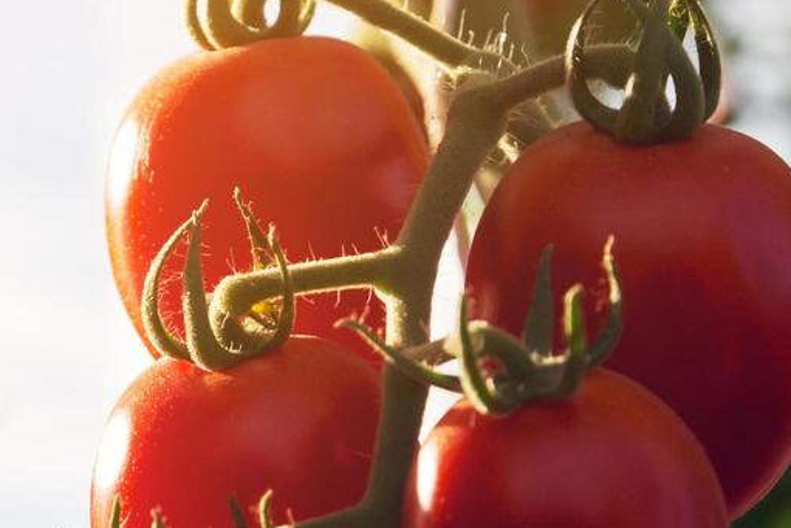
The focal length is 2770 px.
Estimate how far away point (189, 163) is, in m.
0.38
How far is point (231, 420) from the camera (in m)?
0.34
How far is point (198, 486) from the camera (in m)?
0.35
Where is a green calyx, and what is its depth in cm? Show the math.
Location: (514, 358)
Endpoints: (409, 377), (619, 318)
Size in pixels = sqrt((619 - 409)^2 + (377 - 318)^2) = 218 px
True size: about 2.4 cm
Depth = focal length * true size / size in pixels = 2770 * 2.4 / 218 = 30.5 cm
